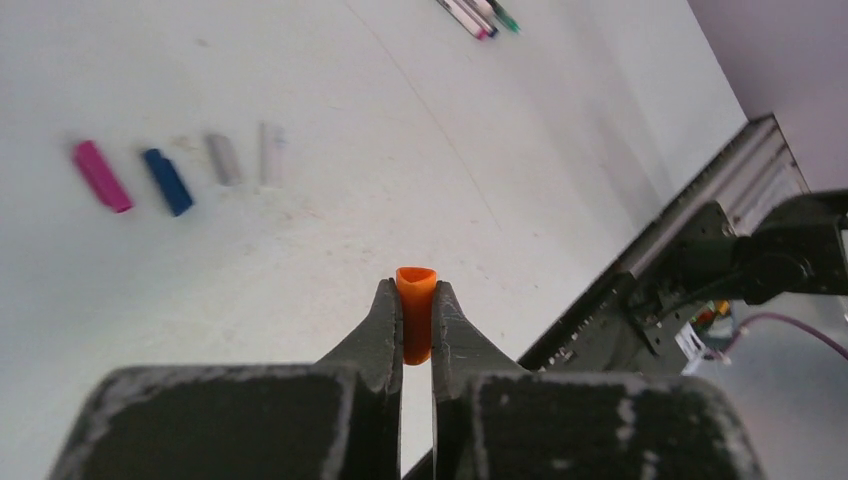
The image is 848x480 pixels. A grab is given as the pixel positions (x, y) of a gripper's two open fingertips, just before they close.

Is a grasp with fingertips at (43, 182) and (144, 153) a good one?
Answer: No

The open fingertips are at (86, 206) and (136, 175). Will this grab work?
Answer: Yes

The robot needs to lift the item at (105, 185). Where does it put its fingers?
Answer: [[77, 194], [131, 169]]

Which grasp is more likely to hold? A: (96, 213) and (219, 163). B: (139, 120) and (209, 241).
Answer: B

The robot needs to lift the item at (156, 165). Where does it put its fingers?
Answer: [[144, 139], [194, 226]]

